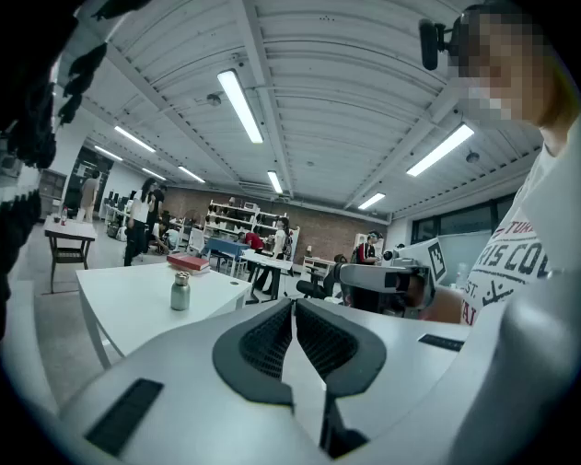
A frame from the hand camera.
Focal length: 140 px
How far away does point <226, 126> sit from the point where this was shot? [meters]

2.13 m

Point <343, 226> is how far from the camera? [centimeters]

494 cm

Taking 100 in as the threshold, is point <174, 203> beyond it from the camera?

yes

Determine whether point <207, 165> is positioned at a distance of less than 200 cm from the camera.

no

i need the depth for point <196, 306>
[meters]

0.47 m

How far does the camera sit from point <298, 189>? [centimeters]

454 cm

